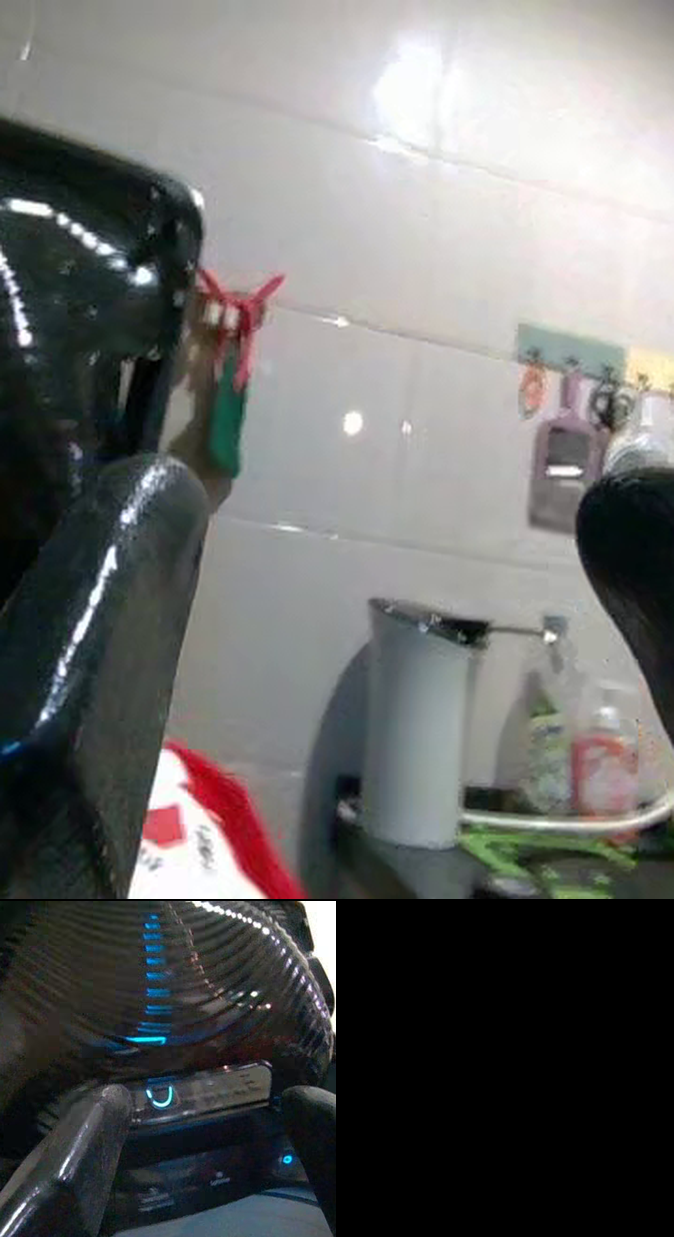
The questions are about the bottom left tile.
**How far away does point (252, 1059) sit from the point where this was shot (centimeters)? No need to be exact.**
37

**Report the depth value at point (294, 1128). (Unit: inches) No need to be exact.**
4

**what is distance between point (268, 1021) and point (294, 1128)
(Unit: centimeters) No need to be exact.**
29

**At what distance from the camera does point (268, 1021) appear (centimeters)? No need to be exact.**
35

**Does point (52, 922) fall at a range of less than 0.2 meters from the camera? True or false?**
false

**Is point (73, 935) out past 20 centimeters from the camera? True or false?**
true

